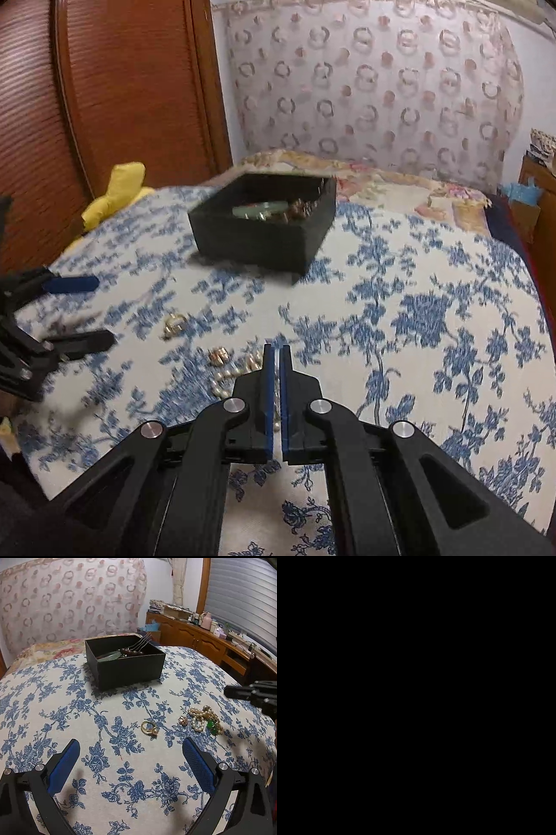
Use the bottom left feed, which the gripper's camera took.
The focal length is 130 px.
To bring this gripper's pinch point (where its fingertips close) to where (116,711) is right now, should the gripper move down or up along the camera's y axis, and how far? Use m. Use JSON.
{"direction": "up", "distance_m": 0.020}

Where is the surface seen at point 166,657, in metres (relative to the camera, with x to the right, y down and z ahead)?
(0.083, -0.116, 0.369)

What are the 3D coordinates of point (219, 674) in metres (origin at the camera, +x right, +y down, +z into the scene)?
(0.251, -0.068, 0.346)

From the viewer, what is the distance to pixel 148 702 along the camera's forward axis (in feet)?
0.71

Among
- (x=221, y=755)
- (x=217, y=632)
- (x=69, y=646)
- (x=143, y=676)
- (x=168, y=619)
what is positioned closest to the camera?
(x=221, y=755)

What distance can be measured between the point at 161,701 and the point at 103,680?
0.333ft

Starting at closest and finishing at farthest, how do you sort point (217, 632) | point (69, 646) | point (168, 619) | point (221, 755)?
point (221, 755)
point (69, 646)
point (217, 632)
point (168, 619)

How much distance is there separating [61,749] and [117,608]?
7.108 ft

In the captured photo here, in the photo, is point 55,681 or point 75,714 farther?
point 55,681

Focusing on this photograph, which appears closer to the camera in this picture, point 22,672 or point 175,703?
point 175,703

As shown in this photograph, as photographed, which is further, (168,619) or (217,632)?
(168,619)

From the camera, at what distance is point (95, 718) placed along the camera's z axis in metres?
0.18

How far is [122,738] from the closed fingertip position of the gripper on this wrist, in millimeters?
35

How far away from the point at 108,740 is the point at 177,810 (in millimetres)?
120

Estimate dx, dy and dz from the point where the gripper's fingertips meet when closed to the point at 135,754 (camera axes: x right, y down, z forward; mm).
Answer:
(4, 28, 16)

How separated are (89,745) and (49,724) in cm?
7.2

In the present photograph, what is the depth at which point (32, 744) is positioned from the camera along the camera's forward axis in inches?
4.91

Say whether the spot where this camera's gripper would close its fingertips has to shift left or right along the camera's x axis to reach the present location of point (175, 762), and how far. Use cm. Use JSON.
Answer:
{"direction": "right", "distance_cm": 5.3}

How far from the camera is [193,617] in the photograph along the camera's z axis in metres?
1.55

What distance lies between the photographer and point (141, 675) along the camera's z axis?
0.782ft

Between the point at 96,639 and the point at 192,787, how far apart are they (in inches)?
12.79

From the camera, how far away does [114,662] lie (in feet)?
0.64

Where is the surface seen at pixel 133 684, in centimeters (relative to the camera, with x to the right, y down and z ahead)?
(-0.9, -2.3, 24.6)

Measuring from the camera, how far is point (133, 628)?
2.06 metres

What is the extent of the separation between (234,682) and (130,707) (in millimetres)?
349

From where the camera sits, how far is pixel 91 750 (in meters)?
0.14

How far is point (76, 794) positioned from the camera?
0.10m
